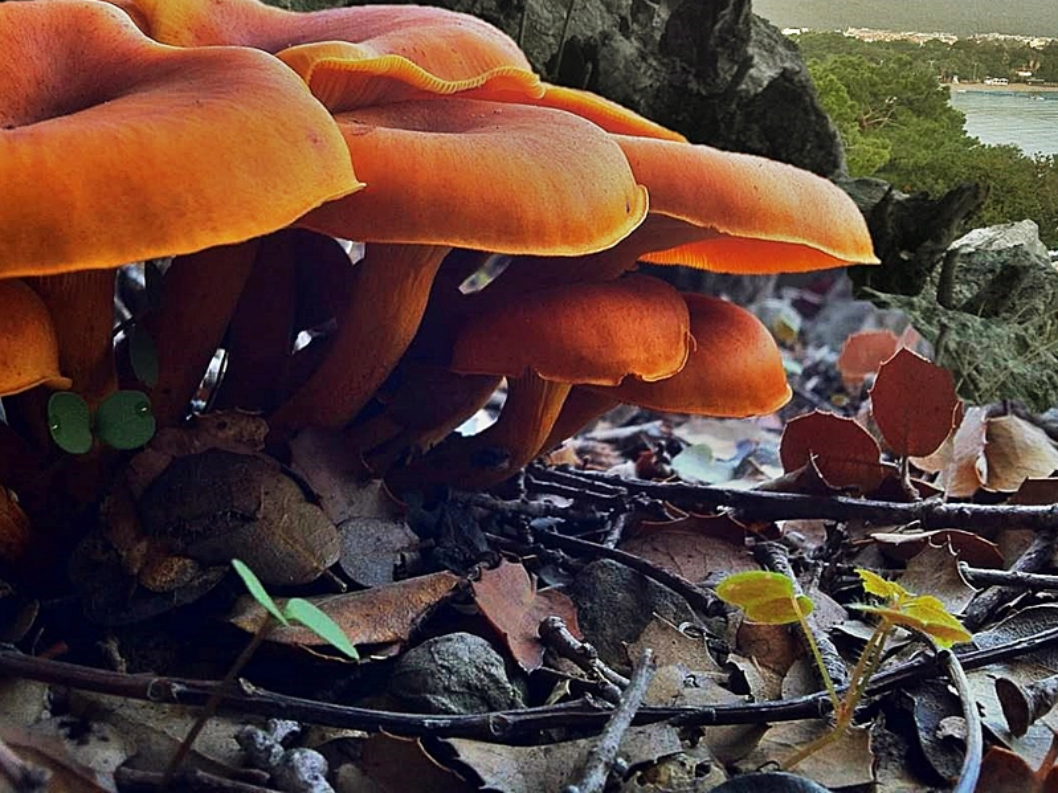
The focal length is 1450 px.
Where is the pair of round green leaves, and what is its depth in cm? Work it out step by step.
Position in the image: (102, 422)
Edge pixels: (47, 421), (154, 419)
Apparent size = sqrt((154 - 47)^2 + (421 - 419)^2) = 107 px
True size ≈ 1.7 cm
Depth = focal length * true size / apparent size = 1450 * 1.7 / 107 = 23.0 cm
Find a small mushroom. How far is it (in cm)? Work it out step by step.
Position in the image: (554, 364)
Edge pixels: (392, 481), (670, 286)
Apparent size = sqrt((670 - 392)^2 + (481 - 286)^2) = 340 px
True size ≈ 6.1 cm
Depth = focal length * true size / apparent size = 1450 * 6.1 / 340 = 26.0 cm
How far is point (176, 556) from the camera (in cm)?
23.4
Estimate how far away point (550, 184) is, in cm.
22.6
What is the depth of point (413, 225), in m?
0.22
